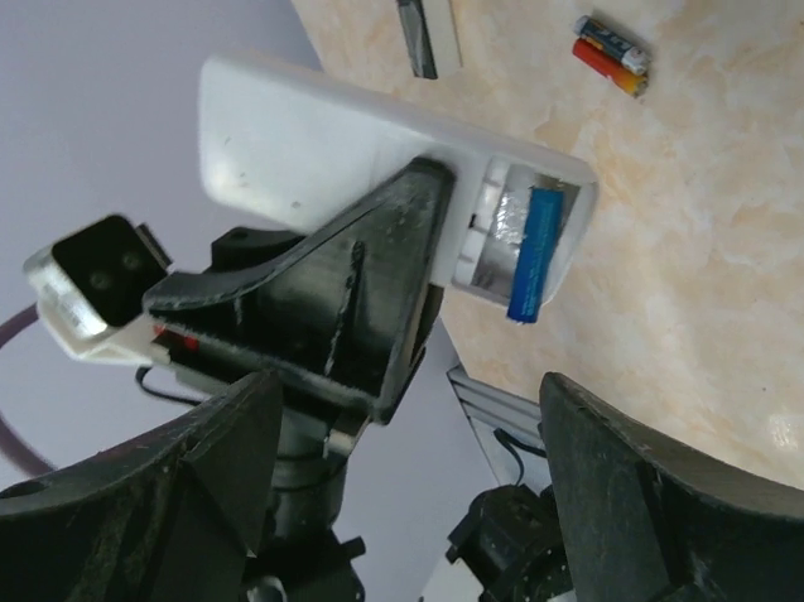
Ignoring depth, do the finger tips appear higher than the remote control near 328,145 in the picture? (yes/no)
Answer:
No.
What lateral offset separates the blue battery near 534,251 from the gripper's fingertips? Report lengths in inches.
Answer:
1.5 in right.
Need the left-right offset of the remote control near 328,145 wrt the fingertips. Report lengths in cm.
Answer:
2.5 cm left, roughly.
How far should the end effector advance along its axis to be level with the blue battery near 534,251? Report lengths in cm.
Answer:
The blue battery near 534,251 is 4.0 cm ahead.
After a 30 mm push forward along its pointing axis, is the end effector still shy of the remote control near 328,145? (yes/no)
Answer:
yes
